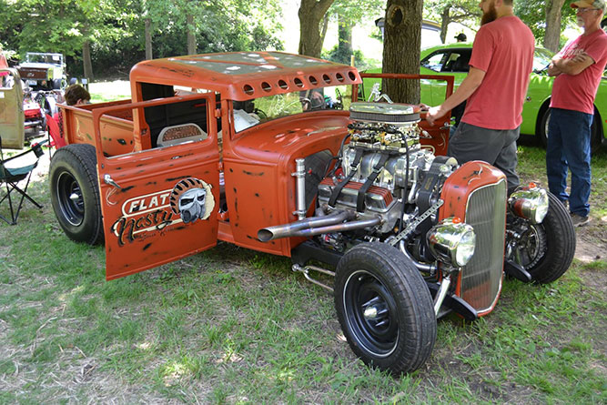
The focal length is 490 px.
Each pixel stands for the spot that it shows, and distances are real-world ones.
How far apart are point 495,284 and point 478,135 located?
1170mm

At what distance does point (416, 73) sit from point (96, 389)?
4687mm

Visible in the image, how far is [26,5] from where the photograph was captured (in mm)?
19062

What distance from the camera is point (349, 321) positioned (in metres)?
2.99

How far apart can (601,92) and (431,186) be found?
5.20 metres

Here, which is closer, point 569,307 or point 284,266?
point 569,307

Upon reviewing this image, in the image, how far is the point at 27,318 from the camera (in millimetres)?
3527

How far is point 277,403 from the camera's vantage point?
8.85 ft

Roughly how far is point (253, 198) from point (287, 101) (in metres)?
1.02

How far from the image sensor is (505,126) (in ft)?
12.0

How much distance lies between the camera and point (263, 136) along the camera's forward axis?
377 centimetres

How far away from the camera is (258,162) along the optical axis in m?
3.57

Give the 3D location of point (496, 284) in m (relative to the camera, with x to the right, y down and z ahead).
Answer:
(1.24, 0.53, 3.18)

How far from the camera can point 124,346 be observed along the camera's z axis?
3.21 m

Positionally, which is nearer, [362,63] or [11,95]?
[11,95]

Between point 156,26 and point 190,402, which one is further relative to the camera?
point 156,26

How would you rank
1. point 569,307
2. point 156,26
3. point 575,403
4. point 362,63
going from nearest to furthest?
point 575,403, point 569,307, point 156,26, point 362,63

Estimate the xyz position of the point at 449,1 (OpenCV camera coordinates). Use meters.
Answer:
(6.00, -8.28, 20.33)

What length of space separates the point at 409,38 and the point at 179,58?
108 inches

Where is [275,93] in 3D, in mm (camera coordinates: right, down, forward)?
(-221, -854, 3857)

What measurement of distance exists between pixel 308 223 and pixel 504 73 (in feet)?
5.96

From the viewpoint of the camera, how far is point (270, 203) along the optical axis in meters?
3.58

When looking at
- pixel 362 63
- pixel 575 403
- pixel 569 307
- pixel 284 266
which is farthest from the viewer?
pixel 362 63
